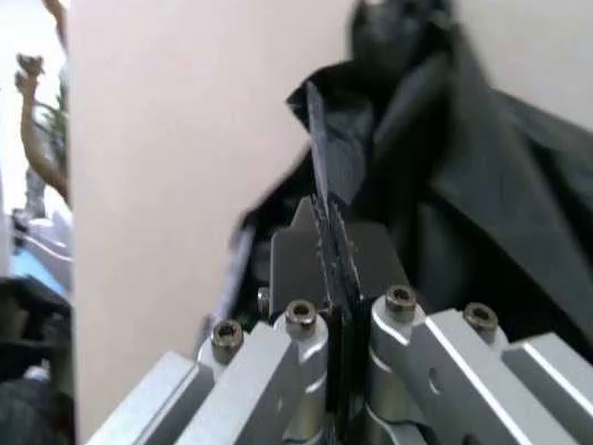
Straight-line distance, the surface at <506, 17> to the surface at <41, 81>: 118.5 cm.
From the camera's viewpoint, the farther of the surface at <98, 160> and the surface at <217, 102> is the surface at <98, 160>.
Of the surface at <112, 215> and the surface at <41, 81>, the one farther from the camera is the surface at <41, 81>.
Along the camera's viewing axis, the surface at <308, 19> is 37.3 cm out.
Of the surface at <337, 230> and the surface at <506, 17>, the one with the larger depth is the surface at <506, 17>.
